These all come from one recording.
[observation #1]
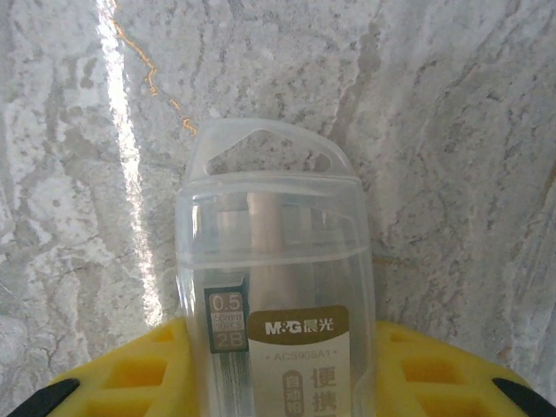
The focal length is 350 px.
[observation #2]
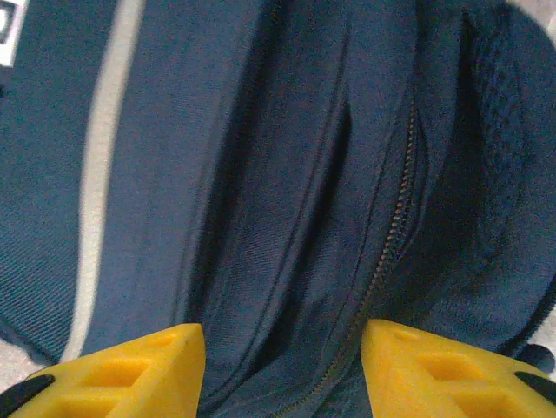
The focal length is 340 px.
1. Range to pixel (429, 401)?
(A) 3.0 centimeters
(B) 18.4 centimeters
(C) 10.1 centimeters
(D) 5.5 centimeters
D
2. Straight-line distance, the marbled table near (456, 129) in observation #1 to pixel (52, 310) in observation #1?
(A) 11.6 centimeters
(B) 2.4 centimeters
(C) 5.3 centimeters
A
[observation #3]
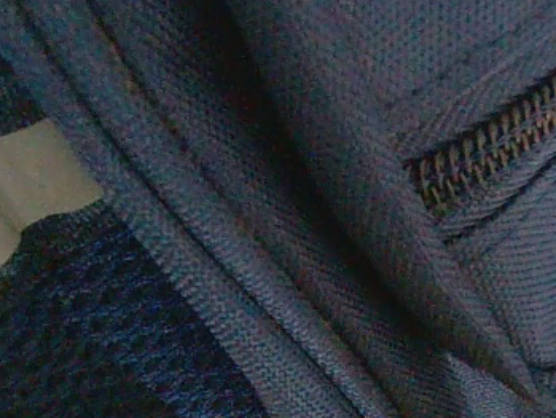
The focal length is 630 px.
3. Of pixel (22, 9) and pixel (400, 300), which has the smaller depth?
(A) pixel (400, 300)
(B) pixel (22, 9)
B
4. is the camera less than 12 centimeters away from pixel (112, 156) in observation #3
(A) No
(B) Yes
B
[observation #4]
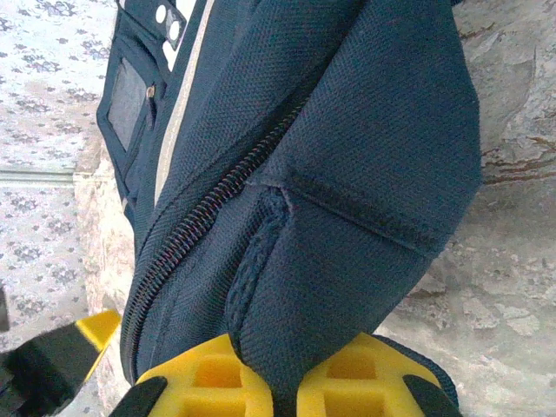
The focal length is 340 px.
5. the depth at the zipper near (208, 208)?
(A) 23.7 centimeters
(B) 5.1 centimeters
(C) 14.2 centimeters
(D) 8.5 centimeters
D
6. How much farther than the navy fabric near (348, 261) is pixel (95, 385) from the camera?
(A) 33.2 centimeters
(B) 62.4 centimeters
B
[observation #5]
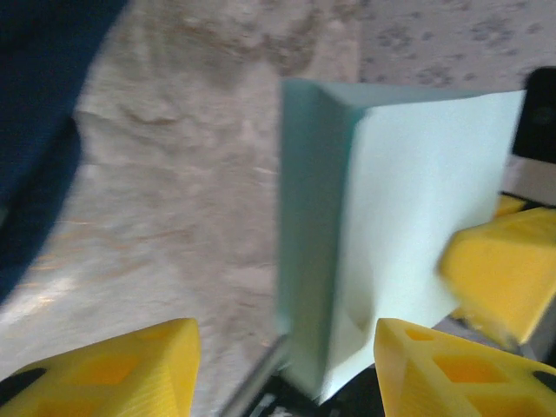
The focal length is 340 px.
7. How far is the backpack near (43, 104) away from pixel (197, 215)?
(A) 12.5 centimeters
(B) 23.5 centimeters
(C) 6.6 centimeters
A
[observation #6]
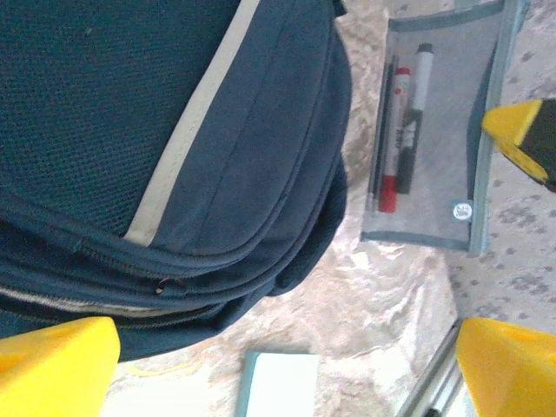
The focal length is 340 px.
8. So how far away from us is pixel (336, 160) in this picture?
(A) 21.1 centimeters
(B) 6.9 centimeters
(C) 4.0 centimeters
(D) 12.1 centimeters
A
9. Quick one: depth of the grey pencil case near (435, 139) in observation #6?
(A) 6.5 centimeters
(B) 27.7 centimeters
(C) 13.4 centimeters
B
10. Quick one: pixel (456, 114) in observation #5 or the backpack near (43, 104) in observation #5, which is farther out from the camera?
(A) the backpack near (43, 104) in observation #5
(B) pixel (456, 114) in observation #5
A
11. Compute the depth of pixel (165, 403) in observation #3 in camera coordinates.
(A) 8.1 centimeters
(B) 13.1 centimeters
A
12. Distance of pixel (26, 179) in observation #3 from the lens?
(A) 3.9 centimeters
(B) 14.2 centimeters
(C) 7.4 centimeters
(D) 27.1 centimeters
C
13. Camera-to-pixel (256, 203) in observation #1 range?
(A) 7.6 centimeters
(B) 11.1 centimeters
A
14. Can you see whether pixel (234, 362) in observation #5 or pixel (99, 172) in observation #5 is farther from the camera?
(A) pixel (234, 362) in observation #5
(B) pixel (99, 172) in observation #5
A
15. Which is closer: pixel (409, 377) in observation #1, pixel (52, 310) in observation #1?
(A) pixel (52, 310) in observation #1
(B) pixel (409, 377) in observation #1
B
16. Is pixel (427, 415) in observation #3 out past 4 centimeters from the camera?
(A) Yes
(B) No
A
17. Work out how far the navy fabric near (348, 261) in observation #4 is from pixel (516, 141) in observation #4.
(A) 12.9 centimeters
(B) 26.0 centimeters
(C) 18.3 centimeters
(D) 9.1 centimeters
A
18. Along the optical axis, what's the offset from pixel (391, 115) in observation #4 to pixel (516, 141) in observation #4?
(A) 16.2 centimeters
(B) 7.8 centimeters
B
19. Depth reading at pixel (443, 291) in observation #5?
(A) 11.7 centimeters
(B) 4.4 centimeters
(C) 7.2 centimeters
A
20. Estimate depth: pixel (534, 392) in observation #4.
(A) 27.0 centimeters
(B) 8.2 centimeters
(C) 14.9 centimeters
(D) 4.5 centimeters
C
